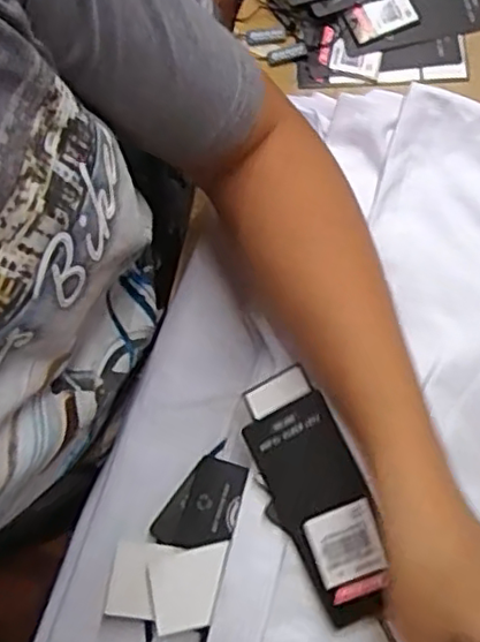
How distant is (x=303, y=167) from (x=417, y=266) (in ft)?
0.317

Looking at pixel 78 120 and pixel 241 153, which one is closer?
pixel 78 120

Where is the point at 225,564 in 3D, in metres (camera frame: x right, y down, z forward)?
(-0.007, 0.129, 0.393)

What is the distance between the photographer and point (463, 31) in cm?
48.0

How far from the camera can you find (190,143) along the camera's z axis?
0.323 metres

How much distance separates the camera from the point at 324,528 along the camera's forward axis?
0.367 metres

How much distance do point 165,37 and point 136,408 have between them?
23.2cm

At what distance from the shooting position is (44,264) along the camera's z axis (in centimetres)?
25.6

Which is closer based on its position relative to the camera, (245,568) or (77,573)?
(245,568)

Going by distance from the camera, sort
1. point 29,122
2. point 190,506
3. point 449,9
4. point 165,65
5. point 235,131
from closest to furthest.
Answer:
point 29,122 → point 165,65 → point 235,131 → point 190,506 → point 449,9

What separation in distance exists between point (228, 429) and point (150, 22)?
0.244m

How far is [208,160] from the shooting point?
0.336 meters

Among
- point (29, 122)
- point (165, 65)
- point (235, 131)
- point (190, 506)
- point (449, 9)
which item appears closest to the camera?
point (29, 122)

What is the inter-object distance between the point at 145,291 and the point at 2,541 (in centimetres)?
103.3

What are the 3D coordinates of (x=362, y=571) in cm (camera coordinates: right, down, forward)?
(6.1, 12.2, 35.8)

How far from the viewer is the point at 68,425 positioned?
335 mm

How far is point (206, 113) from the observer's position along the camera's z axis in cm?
30.9

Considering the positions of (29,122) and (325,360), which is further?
(325,360)

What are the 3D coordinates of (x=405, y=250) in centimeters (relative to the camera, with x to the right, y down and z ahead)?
(9.3, -3.9, 38.8)

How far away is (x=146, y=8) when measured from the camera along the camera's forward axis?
0.263 meters

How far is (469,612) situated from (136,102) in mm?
250

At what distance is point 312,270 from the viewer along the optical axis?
1.094 feet

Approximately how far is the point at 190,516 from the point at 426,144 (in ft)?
0.824
